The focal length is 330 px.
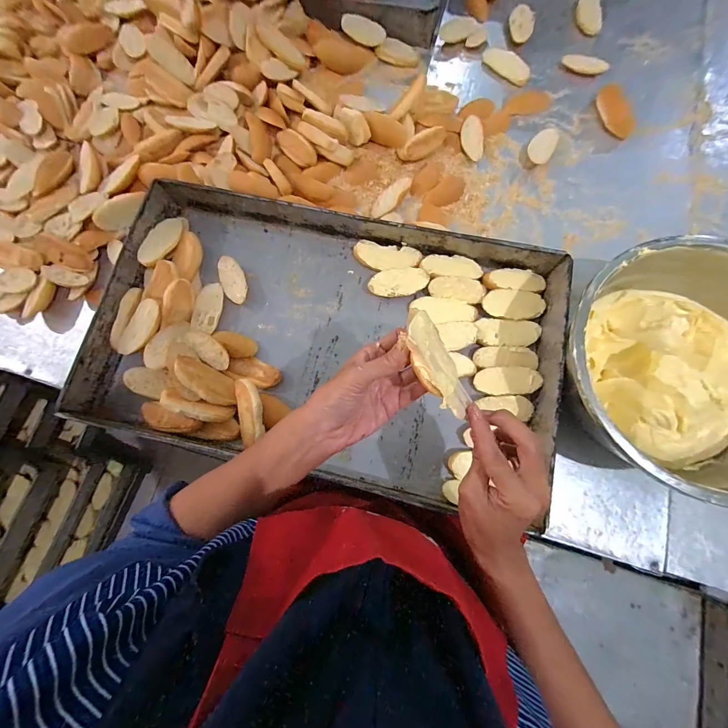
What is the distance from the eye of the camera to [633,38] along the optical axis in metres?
0.596

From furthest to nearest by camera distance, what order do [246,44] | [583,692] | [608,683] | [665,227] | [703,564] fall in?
1. [608,683]
2. [246,44]
3. [665,227]
4. [703,564]
5. [583,692]

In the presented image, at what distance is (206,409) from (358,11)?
72.3cm

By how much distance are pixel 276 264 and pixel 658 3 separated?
875mm

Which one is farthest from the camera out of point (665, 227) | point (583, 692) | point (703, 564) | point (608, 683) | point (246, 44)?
point (608, 683)

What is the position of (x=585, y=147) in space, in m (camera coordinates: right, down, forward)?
(0.374, -0.365, 0.552)

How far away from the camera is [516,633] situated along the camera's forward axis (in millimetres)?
292

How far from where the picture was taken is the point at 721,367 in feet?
1.369

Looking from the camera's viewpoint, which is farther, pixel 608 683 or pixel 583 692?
pixel 608 683

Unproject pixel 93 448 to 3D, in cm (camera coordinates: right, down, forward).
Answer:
(-69.6, 21.6, 84.2)

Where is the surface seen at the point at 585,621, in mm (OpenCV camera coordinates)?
(545, 635, 807)

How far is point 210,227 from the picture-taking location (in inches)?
20.75

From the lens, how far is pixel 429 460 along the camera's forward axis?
0.445 metres

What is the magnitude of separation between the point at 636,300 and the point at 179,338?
25.49 inches

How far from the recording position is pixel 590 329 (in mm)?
467

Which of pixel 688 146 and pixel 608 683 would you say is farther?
pixel 608 683

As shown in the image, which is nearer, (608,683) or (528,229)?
(528,229)

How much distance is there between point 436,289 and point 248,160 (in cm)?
36.2

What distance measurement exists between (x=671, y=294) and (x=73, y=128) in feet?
3.221

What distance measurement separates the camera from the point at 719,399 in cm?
38.7

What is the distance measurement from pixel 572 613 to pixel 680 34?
4.081 feet

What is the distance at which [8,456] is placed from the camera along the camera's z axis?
0.688 metres

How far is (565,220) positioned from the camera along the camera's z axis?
1.721 ft
